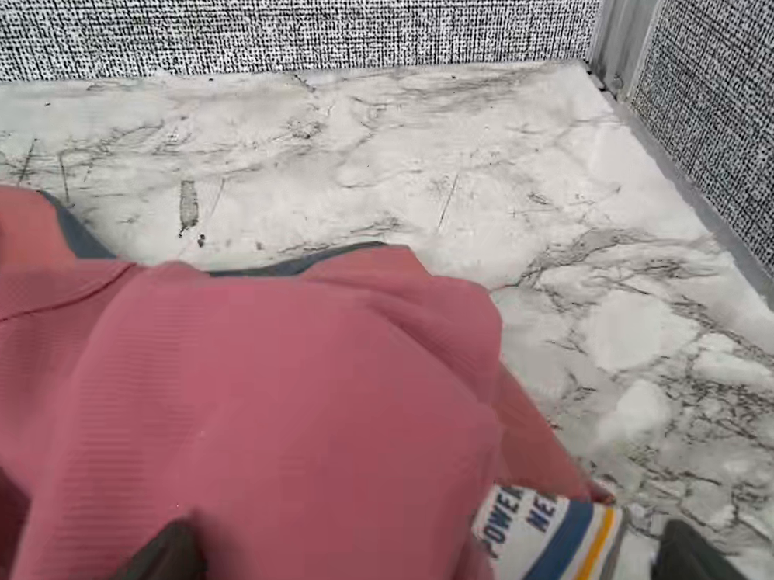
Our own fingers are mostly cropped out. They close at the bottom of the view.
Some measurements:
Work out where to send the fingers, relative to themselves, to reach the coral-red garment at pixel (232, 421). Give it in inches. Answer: 1.5 in to the left; 0.6 in up; 0.6 in forward
